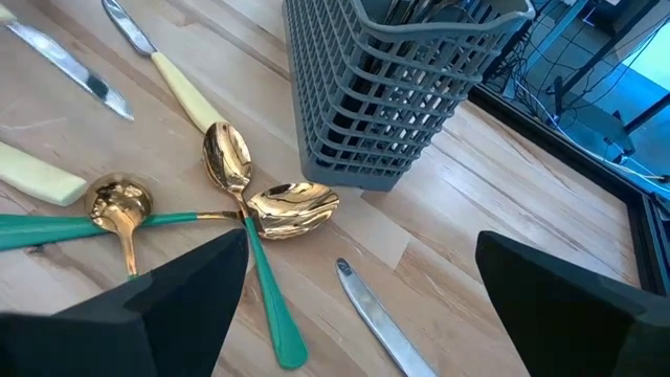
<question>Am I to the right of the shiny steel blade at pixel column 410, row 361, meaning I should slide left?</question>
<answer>no</answer>
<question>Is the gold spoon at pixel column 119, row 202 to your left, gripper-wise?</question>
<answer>yes</answer>
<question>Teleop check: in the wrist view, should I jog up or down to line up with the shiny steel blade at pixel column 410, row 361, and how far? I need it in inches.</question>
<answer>4.6 inches down</answer>
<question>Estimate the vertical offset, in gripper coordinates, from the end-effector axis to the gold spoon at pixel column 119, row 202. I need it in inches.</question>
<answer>0.9 inches down</answer>
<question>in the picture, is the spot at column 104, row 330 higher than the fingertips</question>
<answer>no</answer>
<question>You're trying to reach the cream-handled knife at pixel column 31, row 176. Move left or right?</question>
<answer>left</answer>
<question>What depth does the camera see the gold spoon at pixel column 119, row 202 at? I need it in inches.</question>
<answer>~7.9 inches</answer>
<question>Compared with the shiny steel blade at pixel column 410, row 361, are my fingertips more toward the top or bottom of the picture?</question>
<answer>top</answer>
